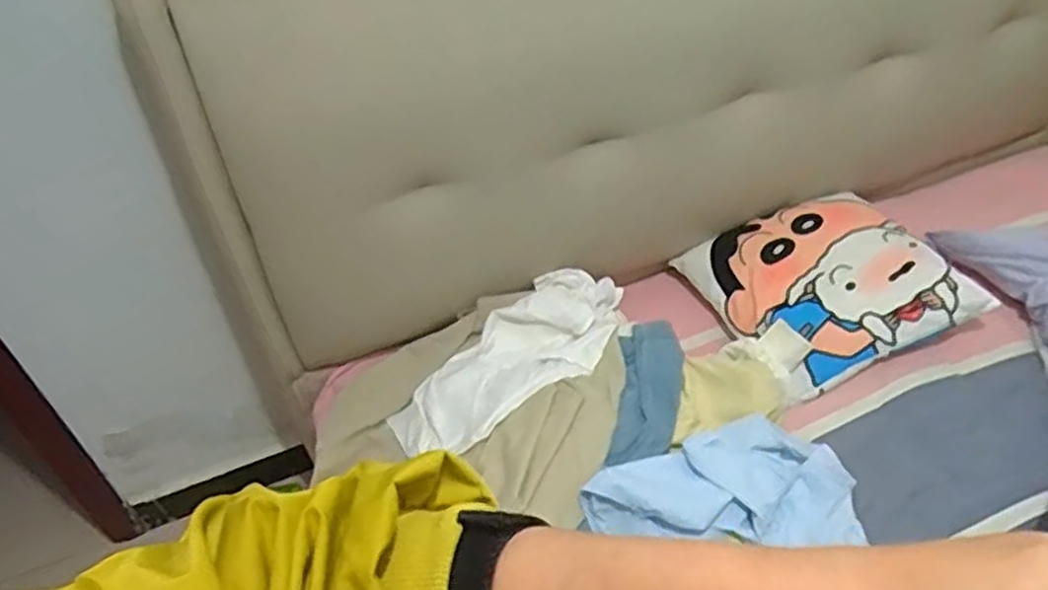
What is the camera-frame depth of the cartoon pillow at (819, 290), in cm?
131.8
